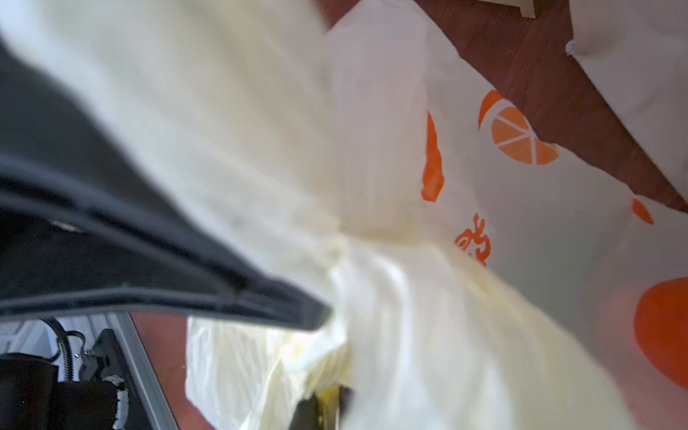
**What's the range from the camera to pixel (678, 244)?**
Approximately 205 mm

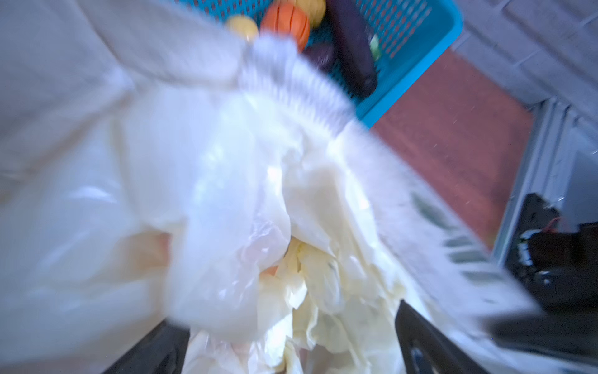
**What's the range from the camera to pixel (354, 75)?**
Approximately 327 mm

